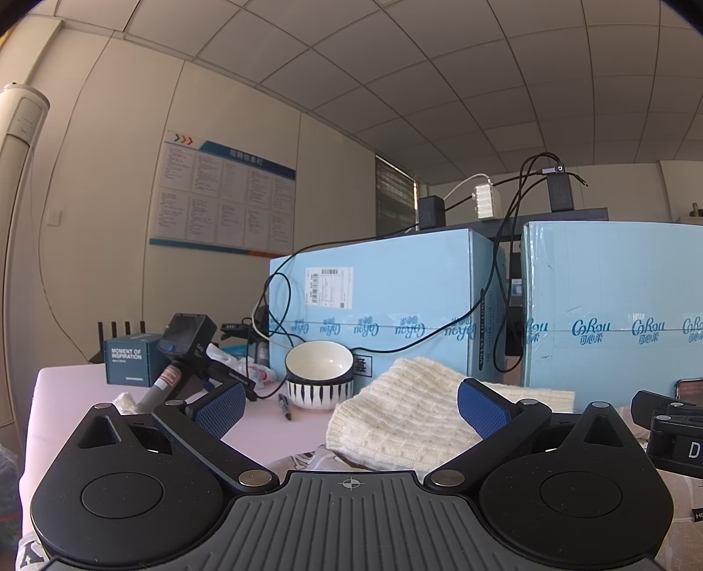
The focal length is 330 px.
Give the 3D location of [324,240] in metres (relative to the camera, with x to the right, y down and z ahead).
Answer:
(-0.253, -0.553, 2.857)

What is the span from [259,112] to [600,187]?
3767 millimetres

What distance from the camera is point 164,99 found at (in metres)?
1.612

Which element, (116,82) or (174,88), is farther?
(174,88)

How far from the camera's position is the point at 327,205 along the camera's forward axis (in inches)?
113.43

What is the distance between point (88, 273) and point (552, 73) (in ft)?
11.011

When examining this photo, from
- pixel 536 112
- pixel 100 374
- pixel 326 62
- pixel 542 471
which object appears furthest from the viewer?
pixel 536 112

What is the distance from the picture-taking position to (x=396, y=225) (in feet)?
12.376

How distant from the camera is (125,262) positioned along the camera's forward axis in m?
1.540

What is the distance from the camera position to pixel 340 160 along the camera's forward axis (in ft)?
9.833

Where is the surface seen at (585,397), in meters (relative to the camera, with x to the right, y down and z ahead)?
(0.289, 0.119, 0.323)

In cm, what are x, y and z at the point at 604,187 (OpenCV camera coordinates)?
(298.6, -137.6, 288.4)

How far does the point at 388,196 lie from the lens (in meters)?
3.636

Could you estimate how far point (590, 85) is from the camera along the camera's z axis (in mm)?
1658

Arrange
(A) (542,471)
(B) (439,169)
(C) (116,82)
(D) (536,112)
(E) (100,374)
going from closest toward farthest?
(A) (542,471), (E) (100,374), (C) (116,82), (D) (536,112), (B) (439,169)

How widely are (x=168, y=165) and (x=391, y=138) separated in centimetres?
227.1

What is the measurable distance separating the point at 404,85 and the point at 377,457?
2.716 meters

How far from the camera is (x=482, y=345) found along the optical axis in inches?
17.43

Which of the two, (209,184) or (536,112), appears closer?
(209,184)

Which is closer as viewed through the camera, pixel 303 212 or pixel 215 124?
pixel 215 124

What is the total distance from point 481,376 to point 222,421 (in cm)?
41.4

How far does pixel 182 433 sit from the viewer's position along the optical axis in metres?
0.075

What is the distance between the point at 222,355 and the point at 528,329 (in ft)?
1.963
